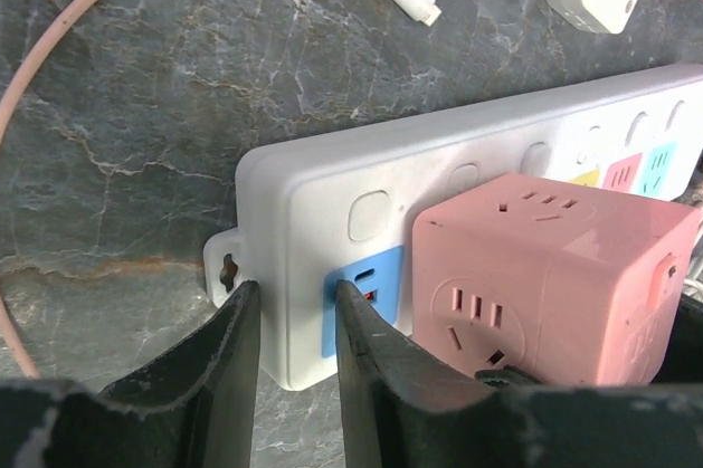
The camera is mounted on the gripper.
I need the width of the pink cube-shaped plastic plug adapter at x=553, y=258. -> 3.0 in.
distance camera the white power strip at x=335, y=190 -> 5.1 in.
